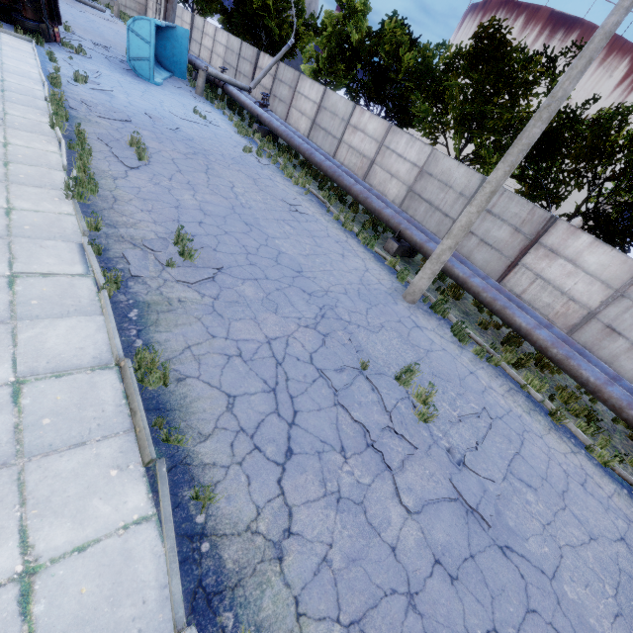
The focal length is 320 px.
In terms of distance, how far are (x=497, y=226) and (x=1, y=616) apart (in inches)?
573

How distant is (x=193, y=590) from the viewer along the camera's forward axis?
9.62 ft

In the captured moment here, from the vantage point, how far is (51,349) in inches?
160

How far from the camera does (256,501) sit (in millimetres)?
3725

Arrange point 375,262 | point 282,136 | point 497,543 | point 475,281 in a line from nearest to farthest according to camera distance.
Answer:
point 497,543 → point 475,281 → point 375,262 → point 282,136

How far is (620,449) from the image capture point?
27.1 feet

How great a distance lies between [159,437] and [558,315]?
12.6 metres

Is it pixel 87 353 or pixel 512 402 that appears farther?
pixel 512 402

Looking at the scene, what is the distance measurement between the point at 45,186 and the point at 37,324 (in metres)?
4.20

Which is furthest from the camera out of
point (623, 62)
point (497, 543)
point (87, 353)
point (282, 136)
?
point (623, 62)

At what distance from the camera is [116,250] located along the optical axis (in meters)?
6.03

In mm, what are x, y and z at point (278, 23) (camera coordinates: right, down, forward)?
(-3198, -24626, 26578)

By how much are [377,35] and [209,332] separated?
78.1ft

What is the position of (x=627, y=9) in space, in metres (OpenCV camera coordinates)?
(5.74, -5.67, 5.84)

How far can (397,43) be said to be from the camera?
18.0 m

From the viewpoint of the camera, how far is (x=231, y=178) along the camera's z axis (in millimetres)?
11570

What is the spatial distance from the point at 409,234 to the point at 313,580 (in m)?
10.7

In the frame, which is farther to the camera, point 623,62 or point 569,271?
point 623,62

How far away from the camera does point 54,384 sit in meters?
3.79

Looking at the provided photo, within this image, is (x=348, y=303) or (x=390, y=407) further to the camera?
(x=348, y=303)

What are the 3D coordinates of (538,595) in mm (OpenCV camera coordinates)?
(3004, 3780, 4281)

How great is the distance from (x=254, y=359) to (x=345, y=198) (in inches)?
513

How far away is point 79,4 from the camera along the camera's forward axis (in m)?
30.4
